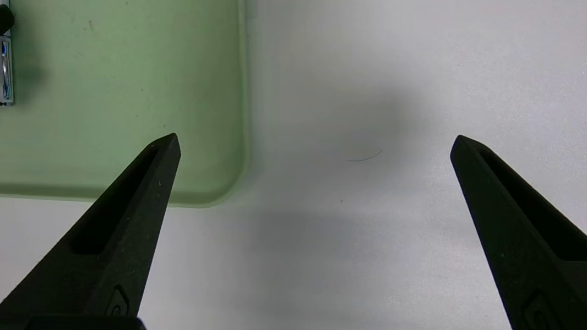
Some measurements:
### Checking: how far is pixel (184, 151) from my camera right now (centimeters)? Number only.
22.3

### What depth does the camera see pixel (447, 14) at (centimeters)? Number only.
18.4

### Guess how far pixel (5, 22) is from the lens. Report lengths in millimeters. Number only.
226

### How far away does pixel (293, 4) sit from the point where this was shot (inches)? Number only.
7.8

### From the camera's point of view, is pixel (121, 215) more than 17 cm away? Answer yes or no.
no

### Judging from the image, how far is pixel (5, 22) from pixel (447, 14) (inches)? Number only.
10.6

